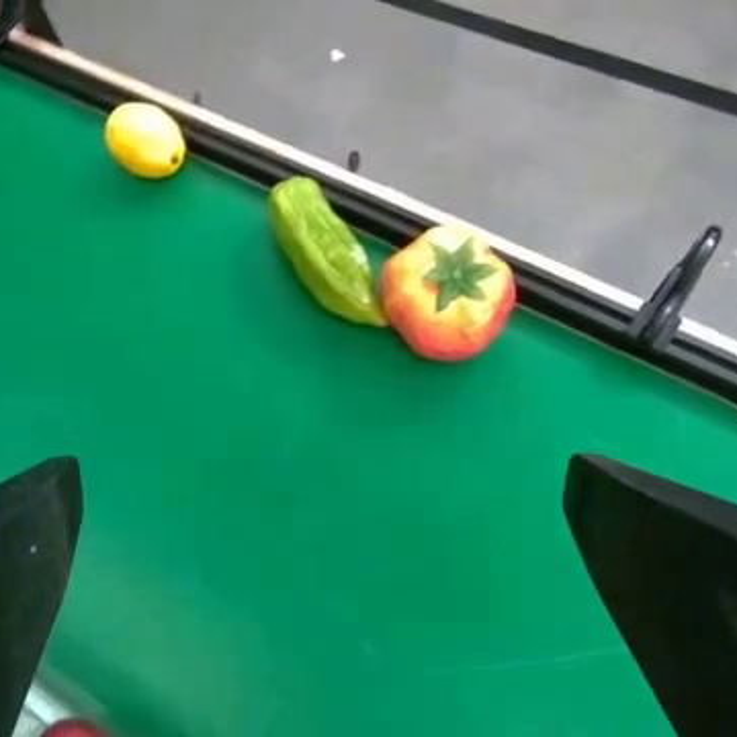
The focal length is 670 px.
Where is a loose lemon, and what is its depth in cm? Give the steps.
Pixel: (146, 140)
Edge pixels: (105, 141), (185, 141)
Size in the image = 185 - 105 = 80 px
Actual size ≈ 6.1 cm
Depth = focal length * actual size / size in the image = 670 * 6.1 / 80 = 51.1 cm
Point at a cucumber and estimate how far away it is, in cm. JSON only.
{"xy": [324, 248], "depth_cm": 43.5}
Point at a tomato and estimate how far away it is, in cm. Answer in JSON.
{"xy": [445, 291], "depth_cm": 39.0}
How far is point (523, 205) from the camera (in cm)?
153.4
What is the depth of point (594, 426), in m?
0.407
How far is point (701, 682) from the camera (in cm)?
7.9
